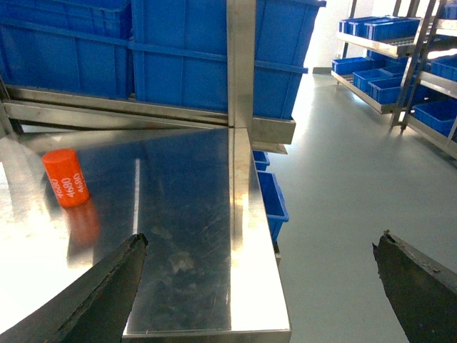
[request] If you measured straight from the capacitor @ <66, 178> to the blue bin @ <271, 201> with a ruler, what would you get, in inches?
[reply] About 36.4 in.
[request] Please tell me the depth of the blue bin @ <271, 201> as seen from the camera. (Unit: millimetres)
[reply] About 1253 mm.
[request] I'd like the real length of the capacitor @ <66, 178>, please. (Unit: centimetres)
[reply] About 9.4 cm.
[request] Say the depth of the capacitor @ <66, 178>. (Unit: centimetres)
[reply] About 43.9 cm.
